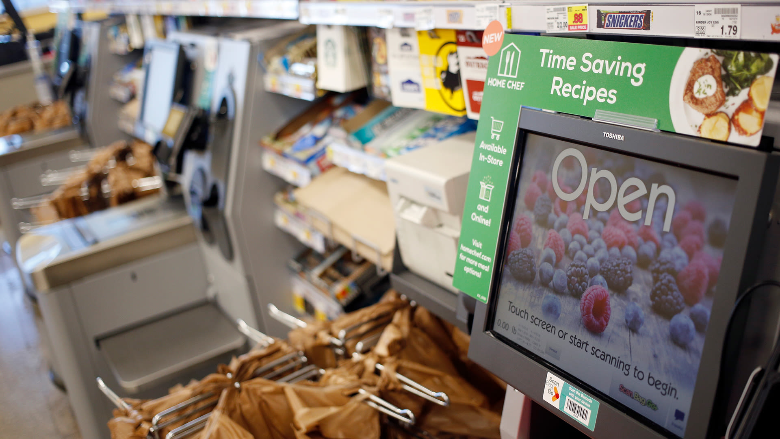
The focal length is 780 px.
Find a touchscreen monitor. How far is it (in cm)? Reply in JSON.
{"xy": [613, 271], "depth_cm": 74.9}
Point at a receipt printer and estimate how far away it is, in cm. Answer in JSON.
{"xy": [430, 205], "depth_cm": 105.5}
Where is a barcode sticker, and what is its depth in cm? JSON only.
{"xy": [571, 400], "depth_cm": 78.0}
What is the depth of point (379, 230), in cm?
135.0
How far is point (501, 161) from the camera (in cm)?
86.4
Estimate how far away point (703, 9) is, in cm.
72.1
